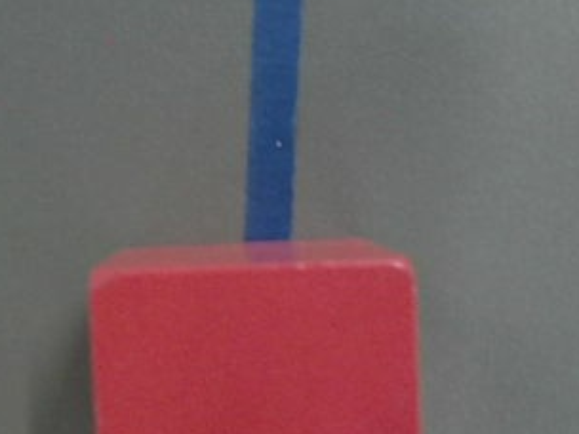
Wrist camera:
- Say the depth of the surface at <33, 143>. Use cm. Digits only.
= 18.1
- Say the depth of the surface at <239, 345>. Use cm. Digits only.
= 13.5
- Say the depth of the surface at <279, 8>. Use cm. Digits only.
= 18.4
